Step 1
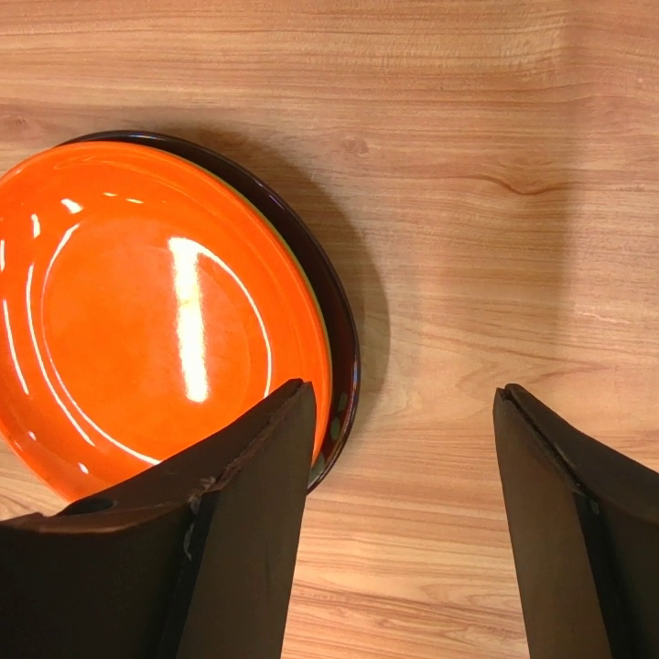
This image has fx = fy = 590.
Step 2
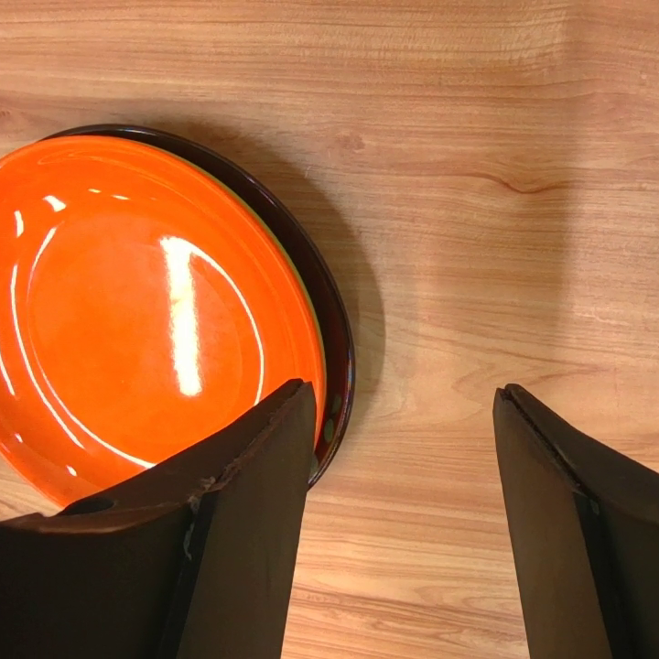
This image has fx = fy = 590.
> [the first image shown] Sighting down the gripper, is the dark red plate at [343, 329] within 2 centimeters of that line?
no
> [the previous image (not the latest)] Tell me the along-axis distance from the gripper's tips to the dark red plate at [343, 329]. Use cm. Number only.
4.7
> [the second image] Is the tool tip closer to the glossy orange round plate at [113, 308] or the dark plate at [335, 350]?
dark plate
